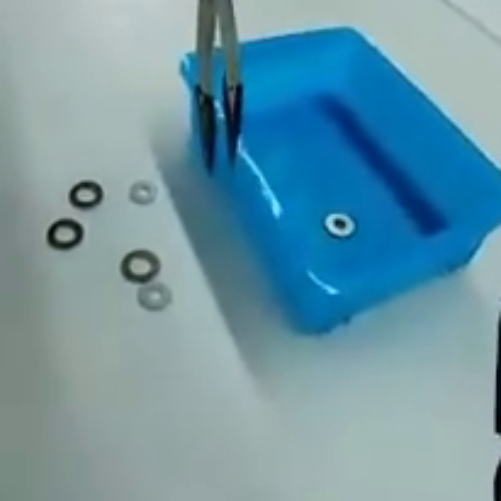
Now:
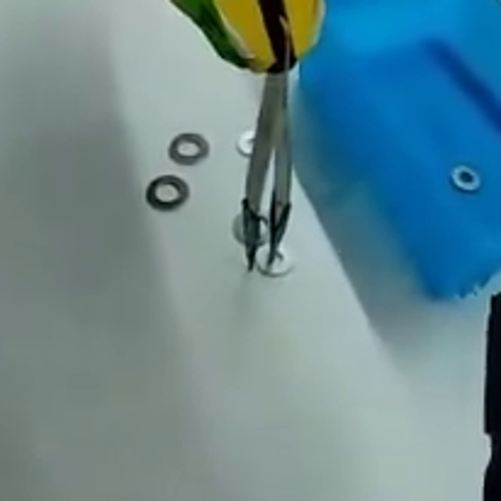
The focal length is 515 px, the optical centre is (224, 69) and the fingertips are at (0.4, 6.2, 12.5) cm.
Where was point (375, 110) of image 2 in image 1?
[261, 162]
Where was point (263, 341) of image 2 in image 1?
[146, 374]
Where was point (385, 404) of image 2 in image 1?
[253, 429]
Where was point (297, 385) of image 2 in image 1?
[174, 409]
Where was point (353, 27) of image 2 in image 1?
[251, 84]
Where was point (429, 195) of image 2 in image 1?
[302, 241]
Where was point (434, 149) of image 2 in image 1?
[313, 198]
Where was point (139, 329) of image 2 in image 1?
[36, 360]
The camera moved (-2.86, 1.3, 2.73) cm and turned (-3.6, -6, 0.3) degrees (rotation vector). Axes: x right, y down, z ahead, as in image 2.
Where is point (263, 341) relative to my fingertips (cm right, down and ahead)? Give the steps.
Match in image 1: (146, 374)
Lens distortion: too large to triangulate
Depth ≈ 17.5 cm
Right of the camera ≈ 1.5 cm
Down from the camera ≈ 10.3 cm
From the fingertips = (right, down, depth) - fingertips = (1.5, 10.3, 17.5) - (0.4, 6.2, 12.5) = (1.1, 4.1, 5.0) cm
Between the fingers? no
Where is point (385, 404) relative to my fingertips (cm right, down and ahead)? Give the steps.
Match in image 1: (253, 429)
Lens distortion: too large to triangulate
Depth ≈ 15.2 cm
Right of the camera ≈ 5.9 cm
Down from the camera ≈ 12.2 cm
From the fingertips = (right, down, depth) - fingertips = (5.9, 12.2, 15.2) - (0.4, 6.2, 12.5) = (5.5, 6.0, 2.7) cm
Between the fingers? no
